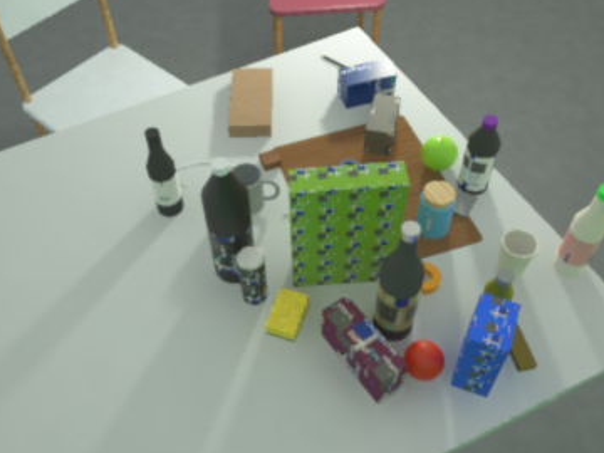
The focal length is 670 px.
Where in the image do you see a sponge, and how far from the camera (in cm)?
(287,314), 128.8 cm

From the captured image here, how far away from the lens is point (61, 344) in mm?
1284

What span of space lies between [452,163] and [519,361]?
0.479m

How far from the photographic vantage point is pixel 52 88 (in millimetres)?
2270

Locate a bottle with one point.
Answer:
[227,218]

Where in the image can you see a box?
(364, 83)

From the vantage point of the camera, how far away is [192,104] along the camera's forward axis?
1.711m

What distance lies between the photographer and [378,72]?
166.0cm

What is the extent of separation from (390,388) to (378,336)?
93 millimetres

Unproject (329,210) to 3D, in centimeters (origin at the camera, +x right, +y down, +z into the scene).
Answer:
(4.8, -2.8, 118.0)

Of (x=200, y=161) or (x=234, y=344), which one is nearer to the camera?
(x=234, y=344)

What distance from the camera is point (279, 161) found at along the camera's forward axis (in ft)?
5.102

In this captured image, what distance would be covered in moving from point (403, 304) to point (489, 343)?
0.161m

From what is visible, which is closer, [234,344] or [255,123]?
[234,344]

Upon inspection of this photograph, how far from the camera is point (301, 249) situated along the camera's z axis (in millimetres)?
1263

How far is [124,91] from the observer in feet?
7.389

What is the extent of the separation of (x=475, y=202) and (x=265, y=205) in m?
0.460

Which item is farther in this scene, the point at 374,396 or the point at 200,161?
the point at 200,161

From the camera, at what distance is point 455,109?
2844 millimetres

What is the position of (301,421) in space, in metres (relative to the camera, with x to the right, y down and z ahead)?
(-0.002, 0.348, 1.188)
